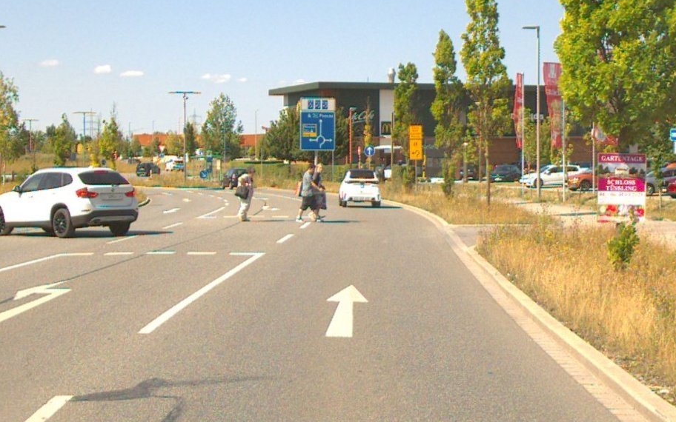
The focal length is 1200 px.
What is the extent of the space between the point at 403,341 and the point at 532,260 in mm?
5686

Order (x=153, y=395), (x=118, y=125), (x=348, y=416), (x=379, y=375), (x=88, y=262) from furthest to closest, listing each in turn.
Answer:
(x=118, y=125) > (x=88, y=262) > (x=379, y=375) > (x=153, y=395) > (x=348, y=416)

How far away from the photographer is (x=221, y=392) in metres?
8.25

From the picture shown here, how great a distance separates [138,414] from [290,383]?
4.65 feet

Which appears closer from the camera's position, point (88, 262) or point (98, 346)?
point (98, 346)

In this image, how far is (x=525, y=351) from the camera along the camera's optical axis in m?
10.1

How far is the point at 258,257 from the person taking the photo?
20.4m

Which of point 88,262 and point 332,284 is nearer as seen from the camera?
point 332,284

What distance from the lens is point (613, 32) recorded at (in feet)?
52.9

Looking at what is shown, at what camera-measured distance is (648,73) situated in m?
14.6

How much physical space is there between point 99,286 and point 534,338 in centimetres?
659

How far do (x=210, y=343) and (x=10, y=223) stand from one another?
20095mm

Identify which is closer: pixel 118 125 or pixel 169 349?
pixel 169 349

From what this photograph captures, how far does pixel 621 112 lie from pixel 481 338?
17.8 ft

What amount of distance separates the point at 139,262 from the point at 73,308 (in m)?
6.24

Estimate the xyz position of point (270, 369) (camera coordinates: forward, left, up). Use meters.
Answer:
(9.17, 0.52, -1.15)

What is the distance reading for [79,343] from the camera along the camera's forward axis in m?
10.5

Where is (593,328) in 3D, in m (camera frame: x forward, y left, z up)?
(10.77, -2.29, -1.00)

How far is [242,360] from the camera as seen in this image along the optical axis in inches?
376

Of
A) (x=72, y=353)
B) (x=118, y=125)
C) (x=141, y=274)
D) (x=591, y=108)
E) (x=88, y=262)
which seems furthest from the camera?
(x=118, y=125)

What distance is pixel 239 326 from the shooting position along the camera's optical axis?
1162 centimetres

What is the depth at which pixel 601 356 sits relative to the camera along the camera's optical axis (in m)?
9.22

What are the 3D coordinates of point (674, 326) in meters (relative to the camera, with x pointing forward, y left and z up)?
(9.00, -2.52, -0.83)
